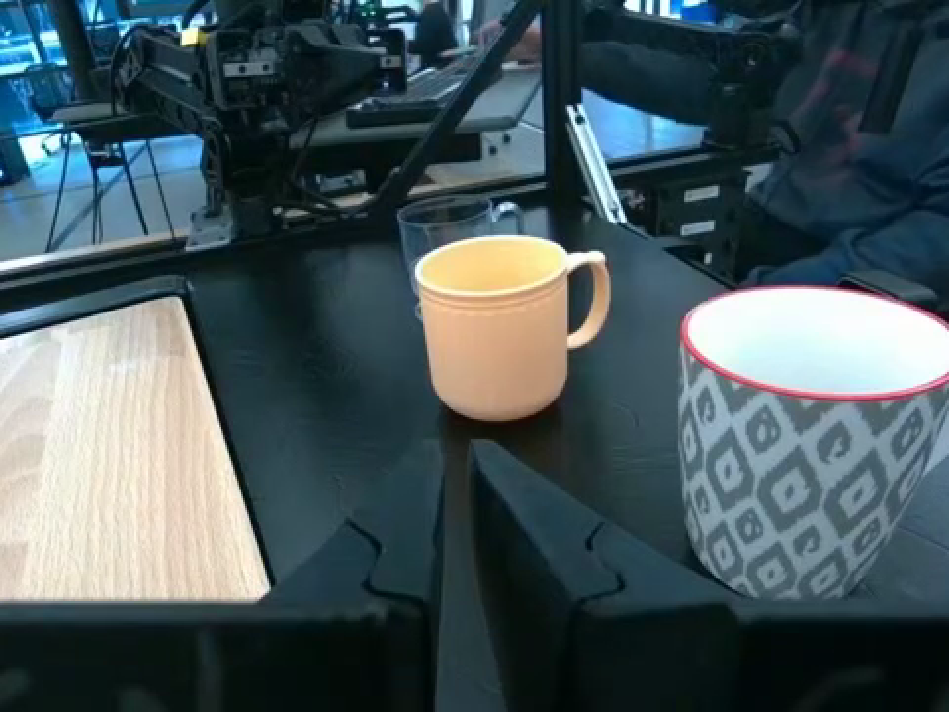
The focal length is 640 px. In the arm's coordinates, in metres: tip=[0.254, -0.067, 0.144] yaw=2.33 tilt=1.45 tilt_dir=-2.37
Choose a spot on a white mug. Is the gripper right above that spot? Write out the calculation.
White mug: at (805, 459)
Where the gripper would land: below the picture
Offset right in the picture ≈ 0.118 m
Offset up in the picture ≈ 0.085 m
Picture right, in the arm's axes = (cos(yaw), sin(yaw)) = (cos(2.33), sin(2.33)) = (-0.688, 0.725)
Picture up, in the arm's axes = (-sin(yaw), cos(yaw)) = (-0.725, -0.688)
Move = offset right × picture right + offset up × picture up = 0.118 × (-0.688, 0.725) + 0.085 × (-0.725, -0.688) = (-0.143, 0.027) m
Target = tip + move = (0.254, -0.067) + (-0.143, 0.027) = (0.111, -0.040) m
Distance to move = √((-0.143)² + 0.027²) = 0.146 m
Lined up (within 0.02 m)? 0.146 ≥ 0.02, so no
